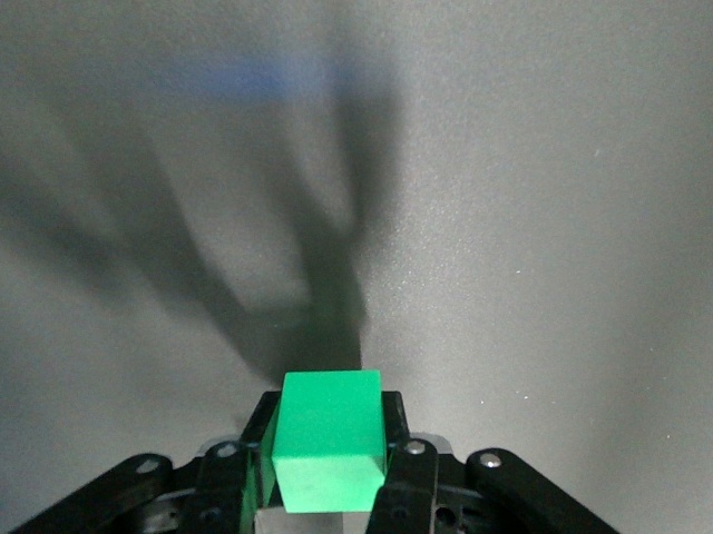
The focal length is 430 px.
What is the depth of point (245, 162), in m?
0.13
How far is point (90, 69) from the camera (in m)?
0.11
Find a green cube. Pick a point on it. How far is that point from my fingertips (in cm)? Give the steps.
Where the fingertips would meet: pixel (332, 434), depth ~ 16.4 cm
Green cube: pixel (330, 439), depth ~ 13.5 cm
Forward = object depth - fingertip depth = 13.5 - 16.4 = -2.9 cm
Right of the fingertips ~ 0.1 cm
Down from the fingertips ~ -0.9 cm
Straight-line distance = sqrt(forward**2 + right**2 + down**2) = sqrt((-2.9)**2 + 0.1**2 + (-0.9)**2) = 3.0 cm
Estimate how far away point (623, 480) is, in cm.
26.7
